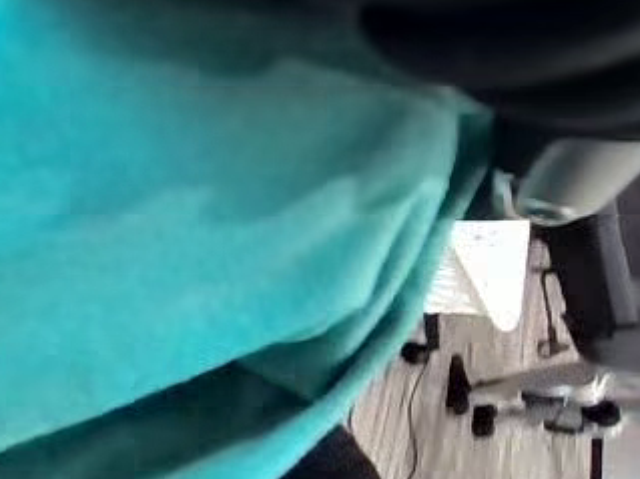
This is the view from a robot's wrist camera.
Prompt: is pixel column 1, row 329 closer than 1.2 inches to the camera
Write 1 for yes and 0 for no.
Response: 0

Prompt: Say the depth of pixel column 59, row 175. Use a full sentence.
Response: Pixel column 59, row 175 lies at roughly 2.7 inches from the camera.

Prompt: the depth at pixel column 179, row 191? Use a full sentence.
Response: Seen from the camera, pixel column 179, row 191 lies at a depth of 2.8 inches.

Prompt: What depth does the camera see pixel column 265, row 257 at? Use a full sentence.
Response: The depth of pixel column 265, row 257 is 3.1 inches.

